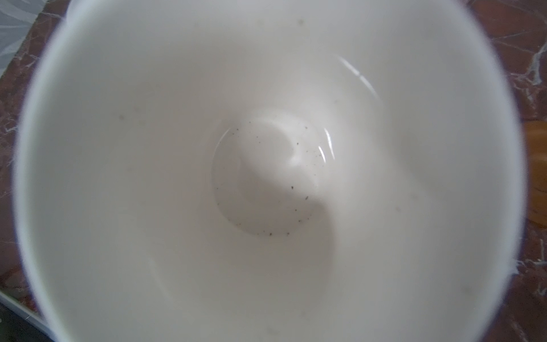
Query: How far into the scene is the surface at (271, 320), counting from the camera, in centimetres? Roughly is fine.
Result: 7
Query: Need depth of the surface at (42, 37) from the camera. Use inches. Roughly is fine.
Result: 15
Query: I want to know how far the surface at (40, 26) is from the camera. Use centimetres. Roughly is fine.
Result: 39
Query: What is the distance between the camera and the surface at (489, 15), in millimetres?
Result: 260
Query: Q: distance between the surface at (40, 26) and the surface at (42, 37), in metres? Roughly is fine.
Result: 0.03
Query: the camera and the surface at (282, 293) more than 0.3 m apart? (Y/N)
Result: N.
